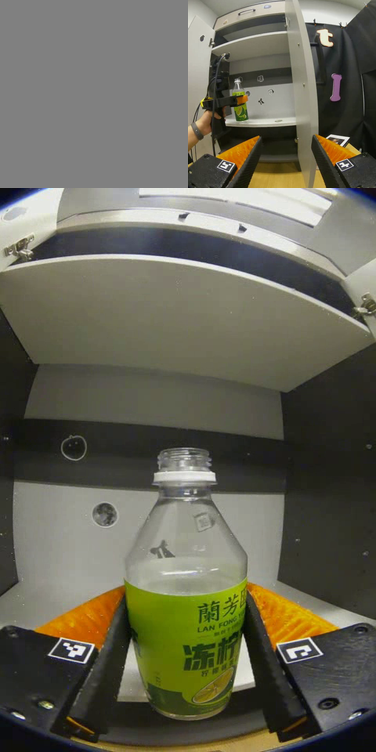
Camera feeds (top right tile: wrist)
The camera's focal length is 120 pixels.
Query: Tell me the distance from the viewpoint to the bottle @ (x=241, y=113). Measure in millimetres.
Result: 544 mm
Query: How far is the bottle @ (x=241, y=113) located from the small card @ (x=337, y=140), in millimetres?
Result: 605 mm
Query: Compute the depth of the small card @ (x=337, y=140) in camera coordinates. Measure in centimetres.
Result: 60.0 cm
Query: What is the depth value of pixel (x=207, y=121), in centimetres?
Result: 28.5 cm
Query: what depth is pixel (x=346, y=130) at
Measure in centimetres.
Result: 110.4 cm
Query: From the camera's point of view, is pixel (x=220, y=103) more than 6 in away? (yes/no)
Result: Yes
